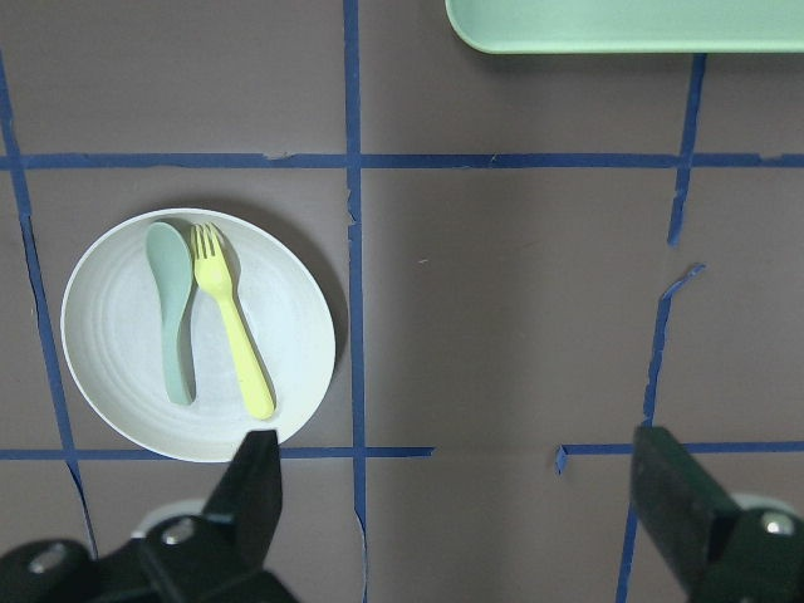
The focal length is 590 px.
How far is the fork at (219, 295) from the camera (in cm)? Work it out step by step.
Actual size ≈ 15.6 cm
Endpoints: (195, 224), (261, 418)
Size in pixels = √((261 - 195)² + (418 - 224)²) = 205 px
Depth = focal length × actual size / size in pixels = 590 × 15.6 / 205 = 44.9 cm
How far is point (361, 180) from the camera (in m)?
0.423
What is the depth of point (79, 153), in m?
0.413
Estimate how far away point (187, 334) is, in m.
0.447
